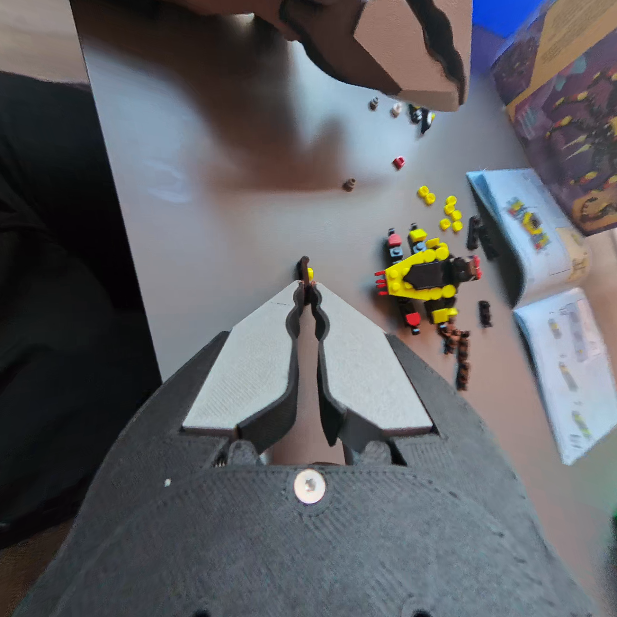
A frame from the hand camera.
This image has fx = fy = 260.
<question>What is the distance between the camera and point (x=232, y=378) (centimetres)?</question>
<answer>7.7 cm</answer>
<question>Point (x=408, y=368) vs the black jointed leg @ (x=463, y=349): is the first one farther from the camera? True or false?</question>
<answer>false</answer>
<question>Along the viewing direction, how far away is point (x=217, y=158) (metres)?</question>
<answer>0.157 m</answer>
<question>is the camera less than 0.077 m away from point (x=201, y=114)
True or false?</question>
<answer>false</answer>
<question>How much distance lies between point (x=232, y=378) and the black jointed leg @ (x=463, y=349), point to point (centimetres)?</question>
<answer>18.1 cm</answer>
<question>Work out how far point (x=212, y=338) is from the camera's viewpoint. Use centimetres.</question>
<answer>13.9 cm</answer>
